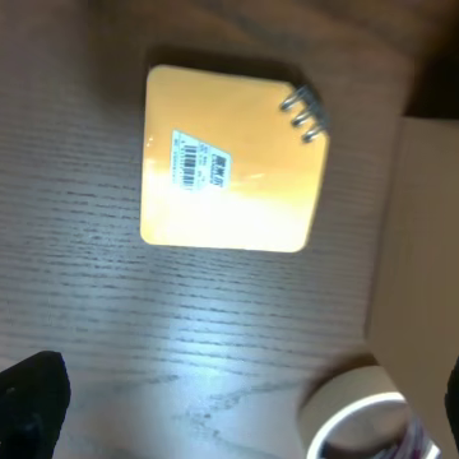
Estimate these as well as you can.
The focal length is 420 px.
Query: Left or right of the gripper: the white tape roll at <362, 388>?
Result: right
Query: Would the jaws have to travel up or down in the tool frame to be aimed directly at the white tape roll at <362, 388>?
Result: down
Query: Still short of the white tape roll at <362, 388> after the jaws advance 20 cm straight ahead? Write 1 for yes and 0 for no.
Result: 0
